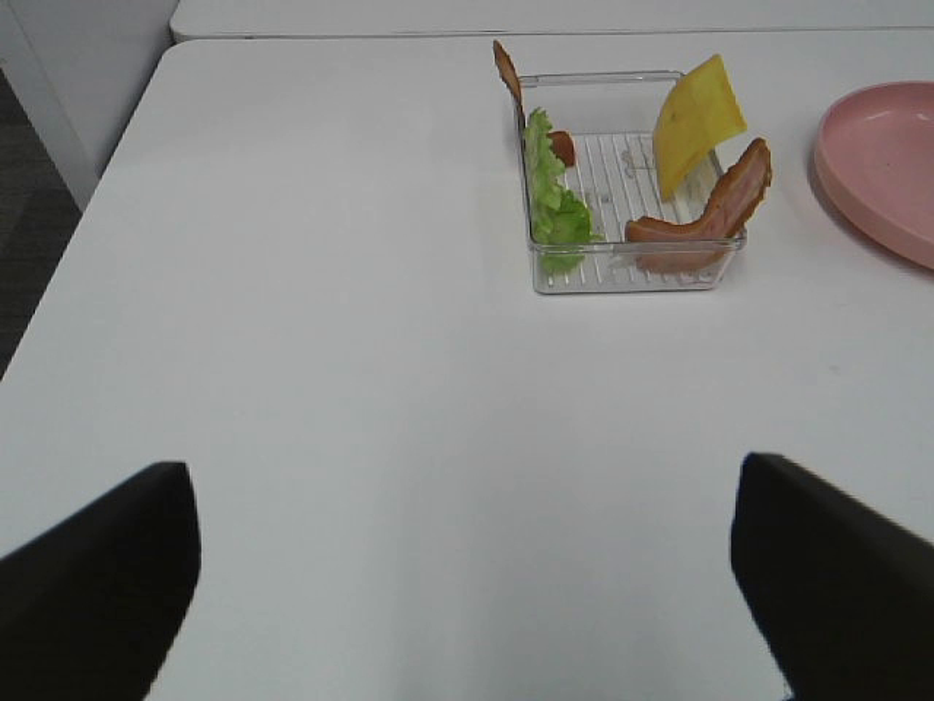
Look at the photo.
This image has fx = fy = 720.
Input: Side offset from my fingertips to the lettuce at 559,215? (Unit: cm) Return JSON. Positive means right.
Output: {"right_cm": 6.9}
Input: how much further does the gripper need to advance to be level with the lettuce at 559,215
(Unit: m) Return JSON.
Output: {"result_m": 0.368}
